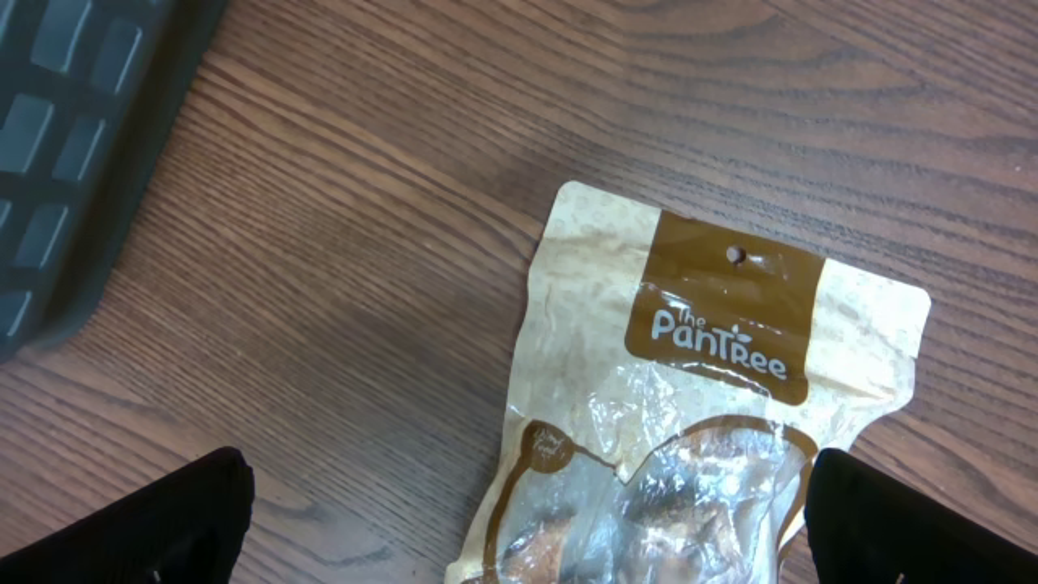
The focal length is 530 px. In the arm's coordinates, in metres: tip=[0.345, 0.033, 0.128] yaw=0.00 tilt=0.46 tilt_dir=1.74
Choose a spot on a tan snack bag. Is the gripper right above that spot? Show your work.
Tan snack bag: at (719, 349)
Where the gripper would land: (542, 376)
Gap right in the picture ≈ 0.066 m
Gap up in the picture ≈ 0.013 m
Picture right, in the arm's axes = (cos(yaw), sin(yaw)) = (cos(0.00), sin(0.00)) = (1.000, 0.000)
Picture up, in the arm's axes = (-sin(yaw), cos(yaw)) = (0.000, 1.000)
Move = gap right × picture right + gap up × picture up = 0.066 × (1.000, 0.000) + 0.013 × (0.000, 1.000) = (0.066, 0.013) m
Target = tip + move = (0.345, 0.033) + (0.066, 0.013) = (0.411, 0.046) m
Distance to move = √(0.066² + 0.013²) = 0.067 m
Lined up (within 0.02 m)? 0.067 ≥ 0.02, so no
